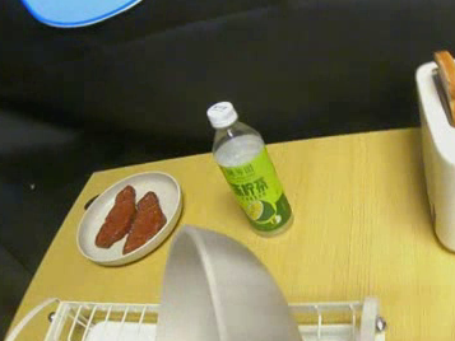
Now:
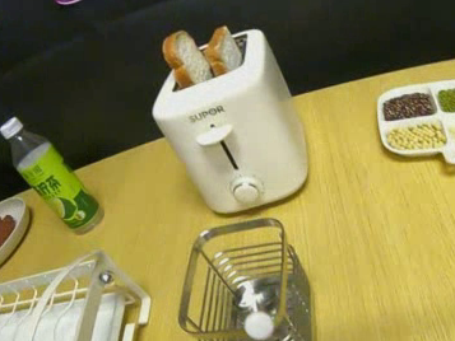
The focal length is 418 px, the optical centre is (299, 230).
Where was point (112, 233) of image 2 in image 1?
[314, 245]
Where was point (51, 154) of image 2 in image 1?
[262, 153]
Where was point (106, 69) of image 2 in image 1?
[293, 50]
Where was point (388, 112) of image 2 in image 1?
out of view
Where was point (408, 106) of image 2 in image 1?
out of view
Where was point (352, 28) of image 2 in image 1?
out of view
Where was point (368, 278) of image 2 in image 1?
out of view
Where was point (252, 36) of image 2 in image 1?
out of view
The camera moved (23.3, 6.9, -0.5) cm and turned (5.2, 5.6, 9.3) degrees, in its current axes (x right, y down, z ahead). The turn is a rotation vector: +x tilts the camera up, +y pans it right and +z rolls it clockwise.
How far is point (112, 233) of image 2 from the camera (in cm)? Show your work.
Same point in image 1: (314, 245)
Lens distortion: too large to triangulate
Depth ≈ 54.3 cm
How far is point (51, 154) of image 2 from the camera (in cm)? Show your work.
Same point in image 1: (262, 153)
Lens distortion: too large to triangulate
Depth ≈ 48.9 cm
